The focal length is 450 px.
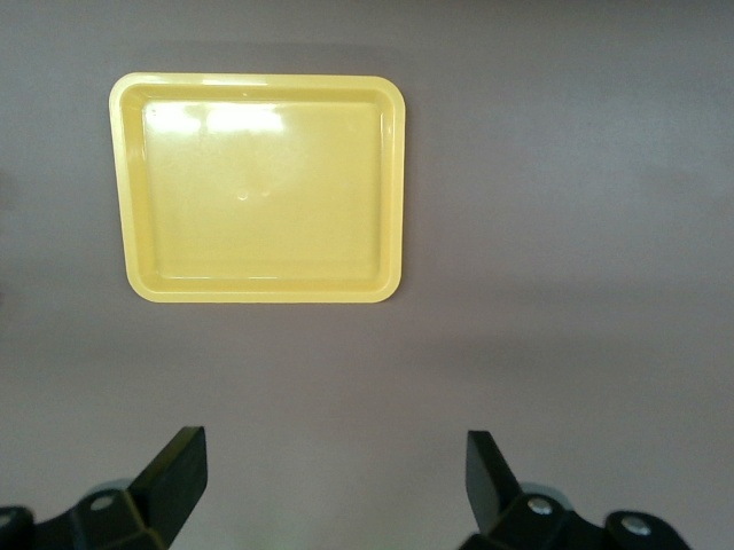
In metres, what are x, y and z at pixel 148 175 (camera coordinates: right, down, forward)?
(-0.271, -0.124, 0.540)

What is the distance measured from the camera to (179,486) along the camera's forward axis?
0.128 m

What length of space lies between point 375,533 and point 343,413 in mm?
204

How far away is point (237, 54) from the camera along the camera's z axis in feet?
1.693

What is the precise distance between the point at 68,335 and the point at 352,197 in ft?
1.363

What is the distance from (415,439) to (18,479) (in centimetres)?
56.1

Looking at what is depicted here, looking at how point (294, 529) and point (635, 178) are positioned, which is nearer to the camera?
point (635, 178)

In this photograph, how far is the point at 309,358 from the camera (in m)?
0.597

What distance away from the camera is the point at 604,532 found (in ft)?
0.325

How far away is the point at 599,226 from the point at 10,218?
744mm

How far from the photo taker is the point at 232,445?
2.033ft

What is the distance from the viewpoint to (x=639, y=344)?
608 millimetres

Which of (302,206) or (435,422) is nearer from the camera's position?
(302,206)

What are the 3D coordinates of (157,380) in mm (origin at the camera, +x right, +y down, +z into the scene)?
(-287, 141, 596)

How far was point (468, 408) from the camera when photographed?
620 mm

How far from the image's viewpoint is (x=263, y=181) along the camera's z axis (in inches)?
21.54

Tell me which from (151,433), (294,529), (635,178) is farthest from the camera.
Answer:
(294,529)

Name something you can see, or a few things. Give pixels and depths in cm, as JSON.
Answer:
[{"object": "yellow tray", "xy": [258, 189], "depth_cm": 54.9}]
